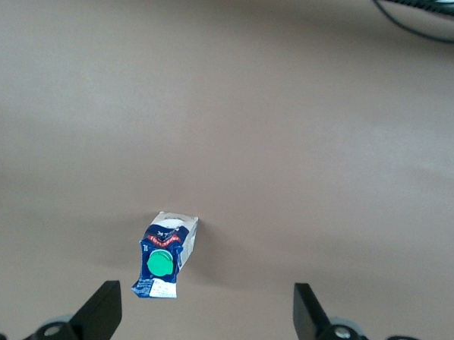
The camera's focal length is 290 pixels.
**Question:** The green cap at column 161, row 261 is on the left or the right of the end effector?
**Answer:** Left

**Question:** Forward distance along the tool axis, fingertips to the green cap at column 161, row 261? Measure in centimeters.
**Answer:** Approximately 21.3 cm

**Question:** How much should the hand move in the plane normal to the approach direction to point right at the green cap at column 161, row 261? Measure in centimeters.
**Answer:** Left: 7.6 cm, then down: 6.7 cm

